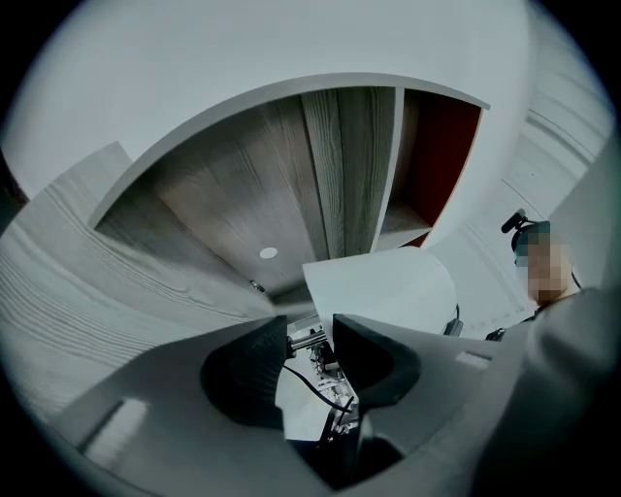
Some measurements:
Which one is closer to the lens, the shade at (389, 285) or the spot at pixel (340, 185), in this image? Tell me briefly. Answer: I'd say the shade at (389, 285).
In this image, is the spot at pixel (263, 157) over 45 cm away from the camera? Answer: No
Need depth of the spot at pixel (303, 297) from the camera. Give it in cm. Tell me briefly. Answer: About 58.3 cm.
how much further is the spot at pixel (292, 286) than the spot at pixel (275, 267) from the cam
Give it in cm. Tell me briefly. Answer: That's about 13.6 cm.
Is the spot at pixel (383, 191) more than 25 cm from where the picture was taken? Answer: No
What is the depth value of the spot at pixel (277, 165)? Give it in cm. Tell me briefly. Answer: 22.5 cm, roughly.
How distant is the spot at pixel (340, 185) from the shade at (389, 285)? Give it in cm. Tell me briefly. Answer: About 22.0 cm.
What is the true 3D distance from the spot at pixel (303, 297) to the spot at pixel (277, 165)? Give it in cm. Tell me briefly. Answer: Close to 50.0 cm.
